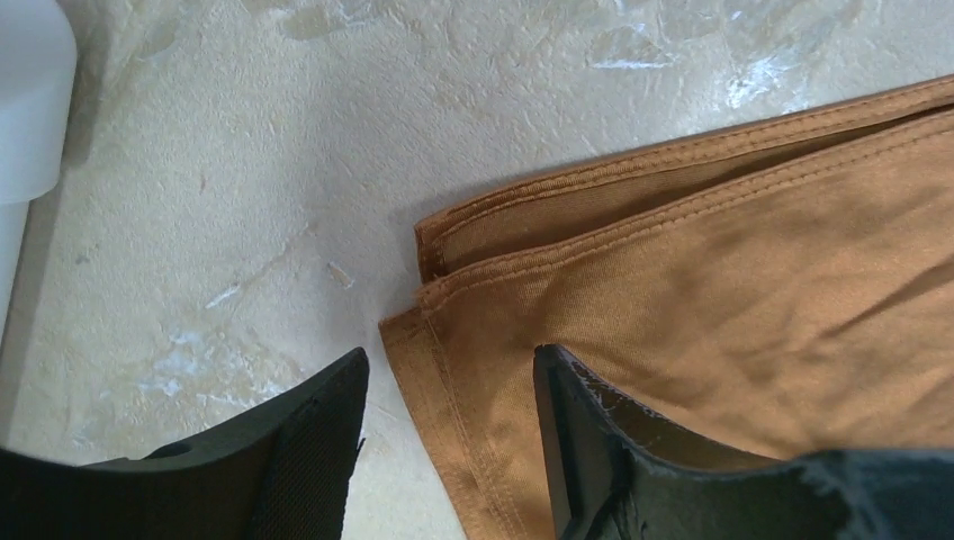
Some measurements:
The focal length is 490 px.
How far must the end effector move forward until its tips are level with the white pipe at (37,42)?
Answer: ~0.9 inches
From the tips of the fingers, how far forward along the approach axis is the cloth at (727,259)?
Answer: ~1.0 inches
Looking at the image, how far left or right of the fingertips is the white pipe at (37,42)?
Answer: left 3.4 inches
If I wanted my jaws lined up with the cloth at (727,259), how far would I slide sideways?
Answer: right 3.3 inches
